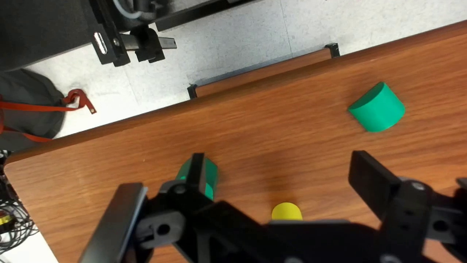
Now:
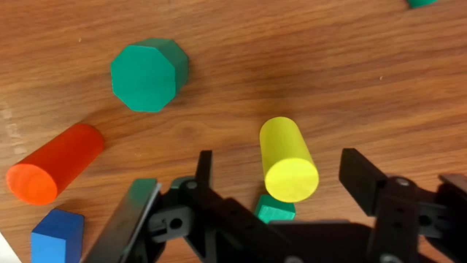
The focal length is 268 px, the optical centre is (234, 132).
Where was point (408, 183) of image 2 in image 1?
on the gripper
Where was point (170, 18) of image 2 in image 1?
[204, 144]
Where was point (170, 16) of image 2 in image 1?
[204, 143]
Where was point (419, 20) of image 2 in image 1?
[374, 137]
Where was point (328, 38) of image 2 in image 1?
[313, 151]
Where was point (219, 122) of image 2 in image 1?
[241, 208]
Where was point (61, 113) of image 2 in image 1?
hidden
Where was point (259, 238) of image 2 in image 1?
on the gripper
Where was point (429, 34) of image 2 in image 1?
[383, 145]
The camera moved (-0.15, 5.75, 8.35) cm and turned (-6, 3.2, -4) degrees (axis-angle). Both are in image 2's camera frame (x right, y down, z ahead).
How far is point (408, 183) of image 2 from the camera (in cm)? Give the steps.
Match in image 1: it moves with the camera, so can't triangulate
Depth: about 12.0 cm
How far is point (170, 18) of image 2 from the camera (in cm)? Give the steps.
Match in image 1: (204, 144)
Lens distortion: small
With the camera's turn undone = (204, 144) rotated by (6, -3.2, 4) degrees = (189, 113)
Disparity in y = 113 - 18 = 95 px
Pixels from centre = 113 - 132 = -19 px
Depth = (focal length * move down - pixels from centre * move ahead) / disparity = (268 * 5.75 - (-19) * 8.35) / 95 = (1541 - (-158.65)) / 95 = 1699.65 / 95 = 17.9 cm
